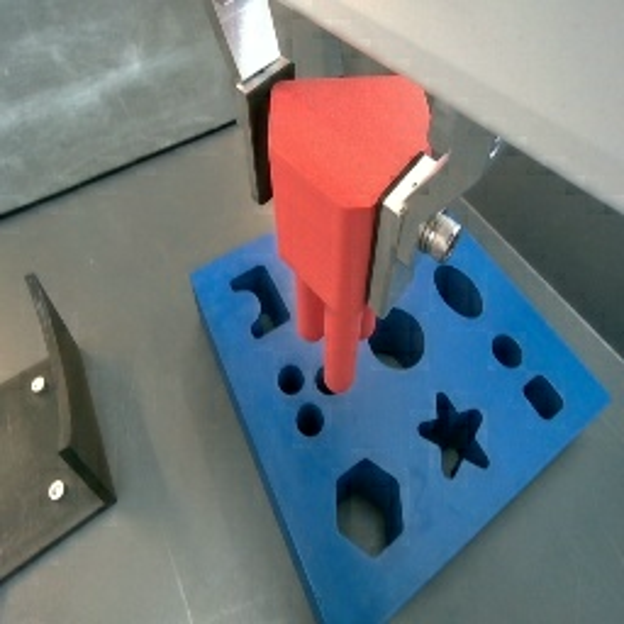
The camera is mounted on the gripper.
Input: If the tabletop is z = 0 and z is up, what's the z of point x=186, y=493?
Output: 0 mm
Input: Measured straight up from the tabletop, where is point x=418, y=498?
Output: 49 mm
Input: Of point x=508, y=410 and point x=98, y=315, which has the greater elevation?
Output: Point x=508, y=410
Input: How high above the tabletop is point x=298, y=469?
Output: 49 mm
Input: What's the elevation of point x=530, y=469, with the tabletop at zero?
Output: 49 mm
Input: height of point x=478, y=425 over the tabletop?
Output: 45 mm
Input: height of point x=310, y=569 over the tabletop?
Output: 50 mm
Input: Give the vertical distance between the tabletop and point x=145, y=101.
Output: 38 mm
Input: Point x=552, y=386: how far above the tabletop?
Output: 48 mm
